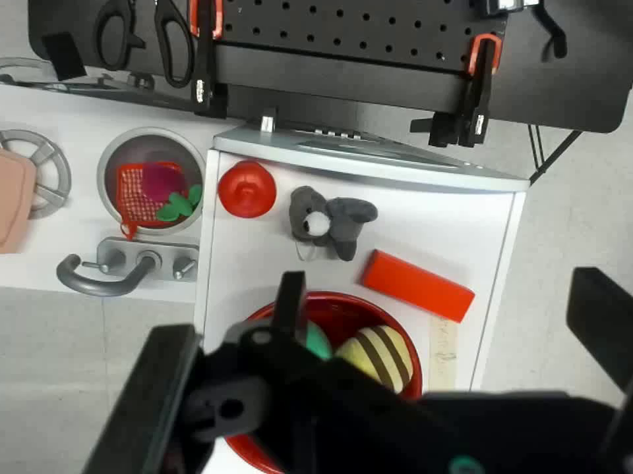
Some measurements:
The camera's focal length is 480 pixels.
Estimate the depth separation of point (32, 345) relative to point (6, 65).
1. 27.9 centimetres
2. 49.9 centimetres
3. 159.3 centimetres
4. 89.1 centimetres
2
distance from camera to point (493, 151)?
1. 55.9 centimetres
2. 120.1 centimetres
2
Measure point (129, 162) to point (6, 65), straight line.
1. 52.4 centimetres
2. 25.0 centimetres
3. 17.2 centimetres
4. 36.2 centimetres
2
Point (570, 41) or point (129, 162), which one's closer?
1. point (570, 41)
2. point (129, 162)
1
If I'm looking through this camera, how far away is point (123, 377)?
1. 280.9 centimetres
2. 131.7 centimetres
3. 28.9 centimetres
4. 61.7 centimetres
2
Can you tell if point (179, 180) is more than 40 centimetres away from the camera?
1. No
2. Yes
2
